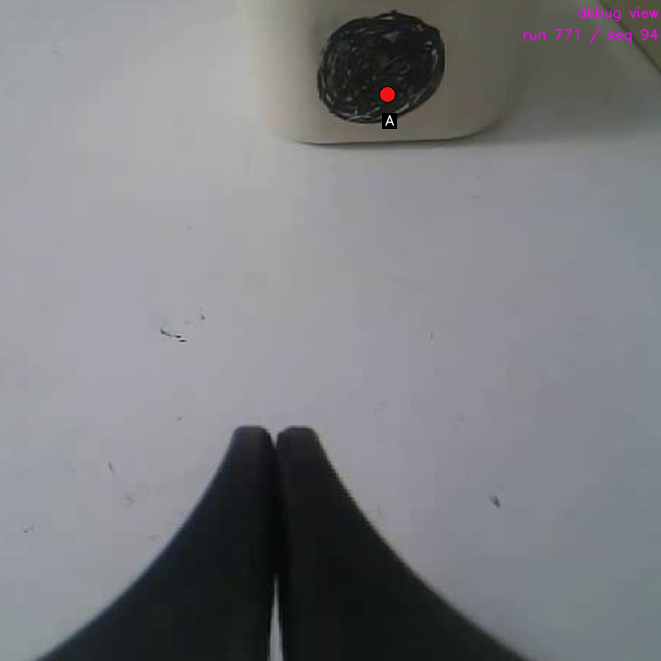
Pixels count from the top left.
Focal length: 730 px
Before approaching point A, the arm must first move 6 centimetres right and 3 centimetres up.
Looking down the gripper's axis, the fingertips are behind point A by 28 centimetres.
